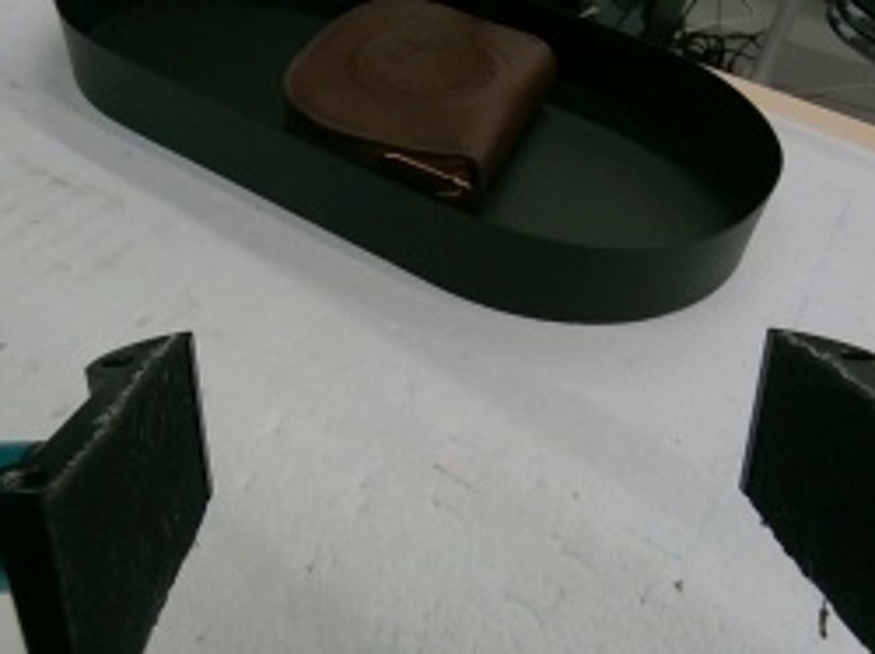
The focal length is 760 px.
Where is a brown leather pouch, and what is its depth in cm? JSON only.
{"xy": [414, 85], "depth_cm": 26.7}
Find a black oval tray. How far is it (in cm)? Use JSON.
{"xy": [621, 183], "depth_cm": 29.3}
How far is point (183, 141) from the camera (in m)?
0.272
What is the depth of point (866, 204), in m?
0.301
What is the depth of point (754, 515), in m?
0.195
